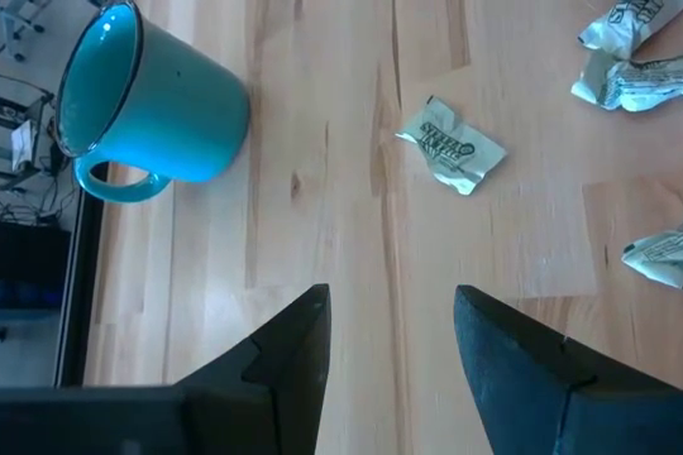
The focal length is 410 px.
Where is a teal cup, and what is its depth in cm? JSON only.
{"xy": [152, 101], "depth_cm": 25.5}
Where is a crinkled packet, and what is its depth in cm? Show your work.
Location: (461, 152)
Opposite edges: (430, 167), (468, 125)
Apparent span = sqrt((468 - 430)^2 + (167 - 125)^2) = 57 px
True span: about 3.0 cm
Depth = focal length * true span / apparent span = 410 * 3.0 / 57 = 21.6 cm
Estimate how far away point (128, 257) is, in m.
0.390
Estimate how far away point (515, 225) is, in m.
0.195
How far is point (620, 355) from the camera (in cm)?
16.3
